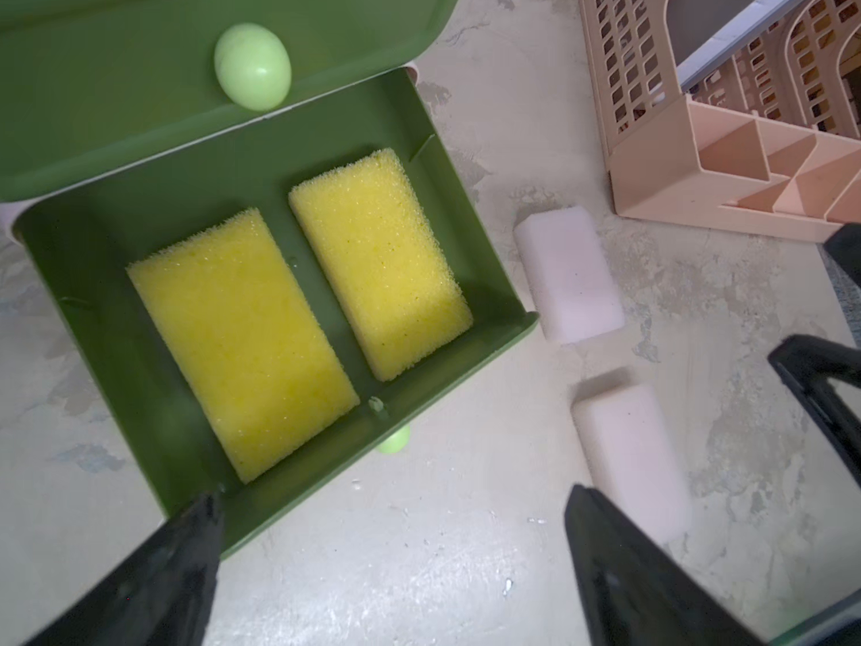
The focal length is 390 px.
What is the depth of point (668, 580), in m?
0.07
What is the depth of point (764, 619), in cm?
34.7
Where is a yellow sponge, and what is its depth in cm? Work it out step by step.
Pixel: (225, 302)
Edges: (190, 237), (302, 444)
Apparent span = √((302 − 190)² + (444 − 237)²) = 235 px
Real span ≈ 11.3 cm
Depth = focal length × real span / apparent span = 390 × 11.3 / 235 = 18.8 cm
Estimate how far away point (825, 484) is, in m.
0.40
